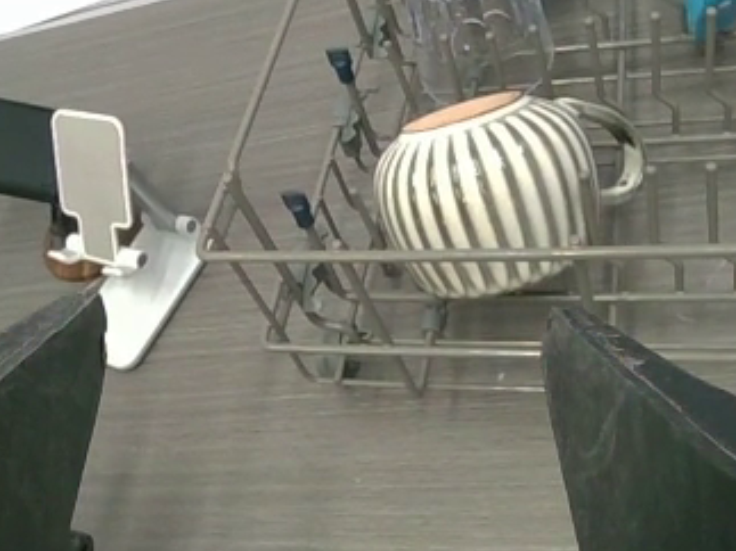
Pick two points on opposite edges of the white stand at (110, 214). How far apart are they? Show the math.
Actual size ≈ 14.7 cm
Edges: (56, 112), (167, 321)
Size in pixels = √((167 - 56)² + (321 - 112)²) = 237 px
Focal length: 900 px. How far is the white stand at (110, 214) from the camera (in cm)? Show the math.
Distance = focal length · actual size / size in pixels = 900 · 14.7 / 237 = 55.8 cm
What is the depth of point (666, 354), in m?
0.43
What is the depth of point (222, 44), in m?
0.75
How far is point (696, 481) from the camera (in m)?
0.09
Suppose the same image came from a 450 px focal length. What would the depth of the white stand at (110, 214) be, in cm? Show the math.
Distance = focal length · actual size / size in pixels = 450 · 14.7 / 237 = 27.9 cm
